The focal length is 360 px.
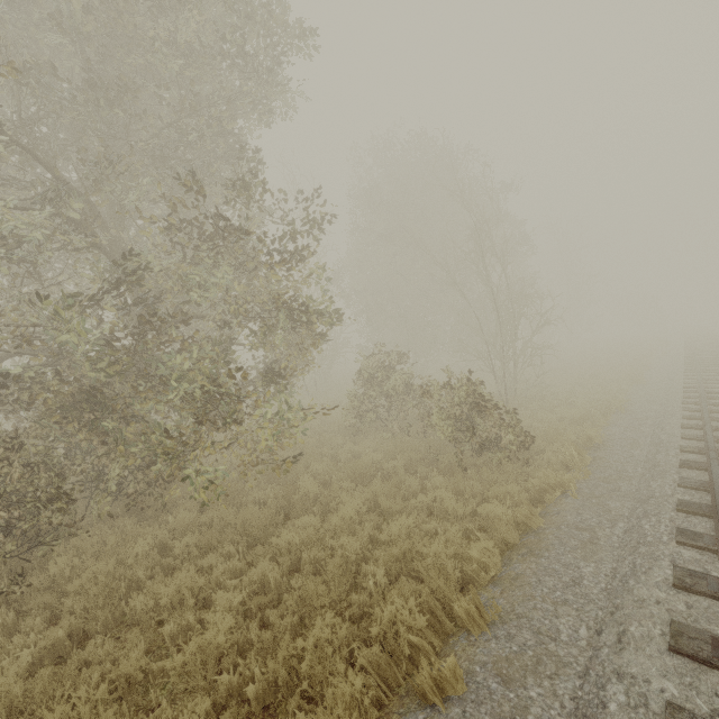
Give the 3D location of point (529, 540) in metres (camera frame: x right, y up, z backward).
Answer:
(2.62, -2.80, -5.54)

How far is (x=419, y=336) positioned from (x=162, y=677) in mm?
21181

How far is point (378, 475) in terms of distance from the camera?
9.21 m

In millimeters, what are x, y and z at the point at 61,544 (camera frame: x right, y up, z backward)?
(-5075, -3145, -6117)

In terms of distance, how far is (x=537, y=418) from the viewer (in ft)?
40.5

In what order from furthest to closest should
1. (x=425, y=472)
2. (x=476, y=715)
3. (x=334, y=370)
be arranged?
(x=334, y=370), (x=425, y=472), (x=476, y=715)

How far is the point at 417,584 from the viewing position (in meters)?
4.95

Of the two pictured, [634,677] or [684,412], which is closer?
[634,677]

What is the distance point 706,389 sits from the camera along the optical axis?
42.6 feet

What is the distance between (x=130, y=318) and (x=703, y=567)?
31.3 feet

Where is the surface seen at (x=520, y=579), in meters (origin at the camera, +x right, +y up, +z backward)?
(2.07, -2.83, -4.62)

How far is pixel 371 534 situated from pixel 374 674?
2620 mm

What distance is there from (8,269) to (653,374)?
23.6 meters

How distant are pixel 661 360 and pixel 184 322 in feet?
88.7

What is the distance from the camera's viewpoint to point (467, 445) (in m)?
10.0

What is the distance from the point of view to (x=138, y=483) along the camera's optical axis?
7707mm

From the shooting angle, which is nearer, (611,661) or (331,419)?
(611,661)

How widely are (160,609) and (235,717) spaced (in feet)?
6.95

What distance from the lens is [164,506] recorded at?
7605mm

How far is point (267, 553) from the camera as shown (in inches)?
236

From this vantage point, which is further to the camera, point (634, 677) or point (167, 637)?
point (167, 637)

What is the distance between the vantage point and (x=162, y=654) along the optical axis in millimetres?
4516

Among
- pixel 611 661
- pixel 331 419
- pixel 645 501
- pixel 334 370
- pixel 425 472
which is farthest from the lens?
pixel 334 370
